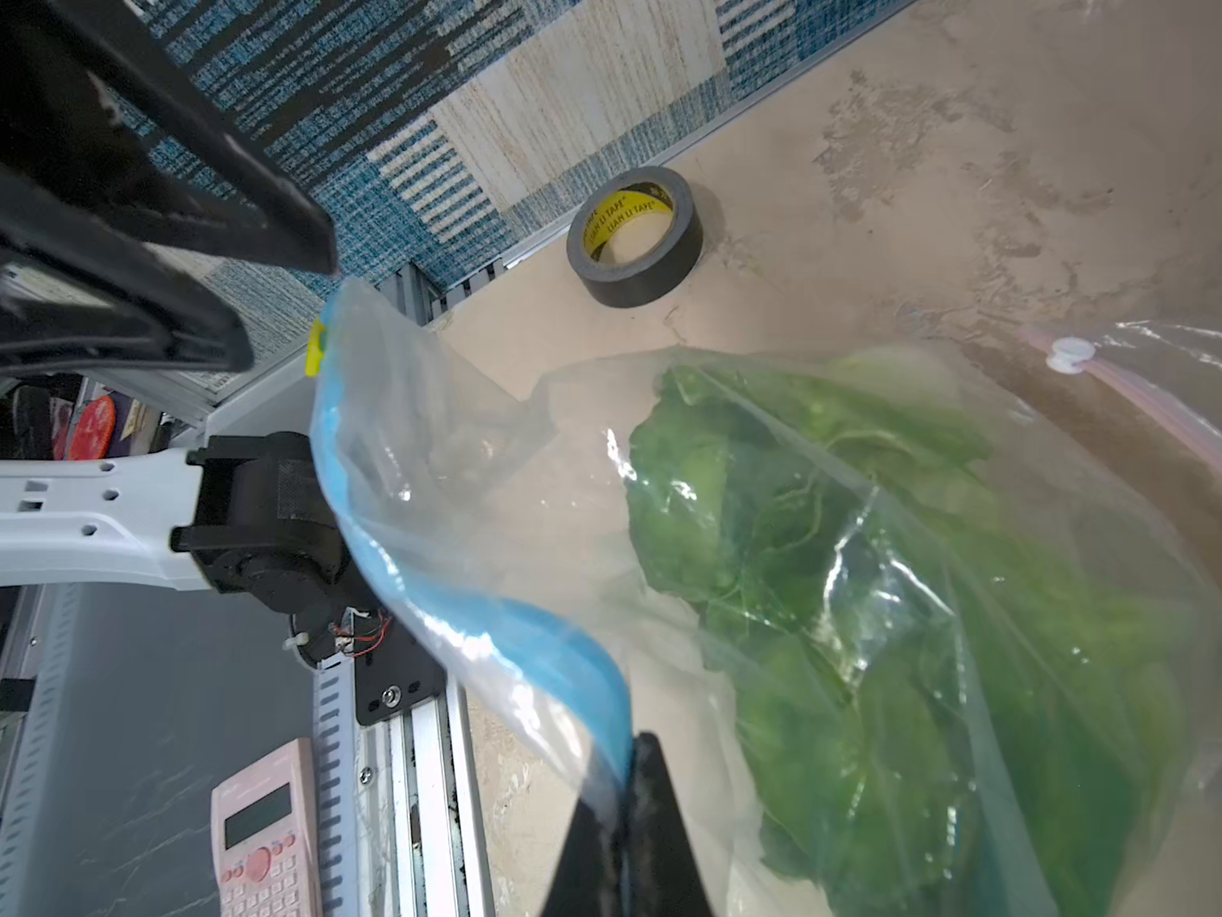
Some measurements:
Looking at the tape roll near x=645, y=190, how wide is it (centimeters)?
~10.1 centimeters
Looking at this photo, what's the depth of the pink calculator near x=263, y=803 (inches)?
~14.6 inches
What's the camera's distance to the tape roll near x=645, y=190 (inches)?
~17.3 inches
